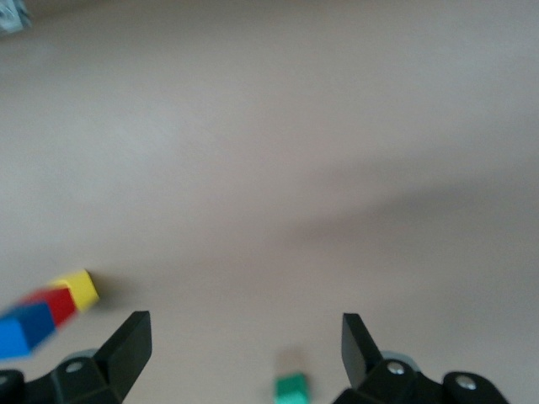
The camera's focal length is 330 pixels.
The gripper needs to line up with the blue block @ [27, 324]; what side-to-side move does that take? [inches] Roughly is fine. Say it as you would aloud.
Left: eleven inches
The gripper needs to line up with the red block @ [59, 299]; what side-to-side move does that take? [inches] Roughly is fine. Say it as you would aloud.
Left: eleven inches
